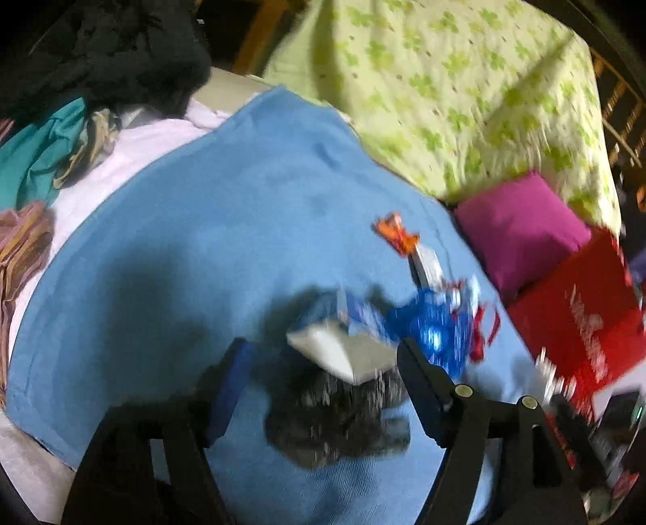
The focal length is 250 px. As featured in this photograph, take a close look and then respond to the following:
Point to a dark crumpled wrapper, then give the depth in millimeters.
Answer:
[339, 420], 129 millimeters

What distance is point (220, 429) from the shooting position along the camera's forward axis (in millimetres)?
66

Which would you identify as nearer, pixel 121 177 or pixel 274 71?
pixel 121 177

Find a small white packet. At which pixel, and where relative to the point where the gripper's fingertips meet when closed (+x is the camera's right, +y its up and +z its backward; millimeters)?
[428, 267], offset (157, 49, -212)

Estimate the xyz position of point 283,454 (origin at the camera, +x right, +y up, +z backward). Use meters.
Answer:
(-0.028, -0.125, -0.140)

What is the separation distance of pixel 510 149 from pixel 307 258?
887 mm

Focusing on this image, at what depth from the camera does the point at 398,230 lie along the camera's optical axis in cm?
36.6

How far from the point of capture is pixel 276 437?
13.9 centimetres

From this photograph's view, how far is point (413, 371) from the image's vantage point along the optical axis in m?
0.09

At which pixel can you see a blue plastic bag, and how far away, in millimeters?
(436, 327), 213 millimeters

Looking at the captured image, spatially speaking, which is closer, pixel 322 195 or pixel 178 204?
pixel 178 204

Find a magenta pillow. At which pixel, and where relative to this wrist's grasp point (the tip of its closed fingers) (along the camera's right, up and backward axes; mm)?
[521,230], offset (489, 148, -326)

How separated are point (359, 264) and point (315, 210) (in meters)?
0.10

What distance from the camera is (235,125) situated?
1.324 ft

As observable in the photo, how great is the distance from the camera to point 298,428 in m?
0.13

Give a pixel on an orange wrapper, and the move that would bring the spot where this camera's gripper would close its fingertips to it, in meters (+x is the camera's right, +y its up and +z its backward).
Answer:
(396,234), offset (0.113, 0.099, -0.233)

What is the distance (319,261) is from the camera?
0.28 metres

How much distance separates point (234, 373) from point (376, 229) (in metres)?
0.33

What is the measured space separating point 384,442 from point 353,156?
56.7 centimetres

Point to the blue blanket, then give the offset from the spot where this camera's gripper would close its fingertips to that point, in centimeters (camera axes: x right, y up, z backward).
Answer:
(202,250), offset (-11.2, 5.9, -8.1)

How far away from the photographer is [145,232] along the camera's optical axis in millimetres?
192

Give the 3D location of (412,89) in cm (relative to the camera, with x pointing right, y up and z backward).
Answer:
(33.3, 69.7, -68.0)
